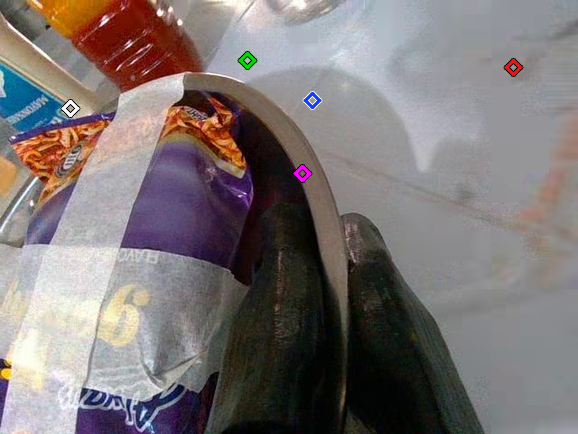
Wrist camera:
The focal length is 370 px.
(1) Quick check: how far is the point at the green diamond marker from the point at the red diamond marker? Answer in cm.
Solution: 13.7 cm
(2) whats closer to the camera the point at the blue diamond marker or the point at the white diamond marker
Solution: the point at the blue diamond marker
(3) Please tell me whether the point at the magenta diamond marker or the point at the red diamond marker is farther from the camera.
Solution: the point at the red diamond marker
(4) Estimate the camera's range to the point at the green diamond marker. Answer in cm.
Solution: 20.6 cm
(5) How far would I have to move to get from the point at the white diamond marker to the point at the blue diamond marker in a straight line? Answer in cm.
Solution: 18.2 cm
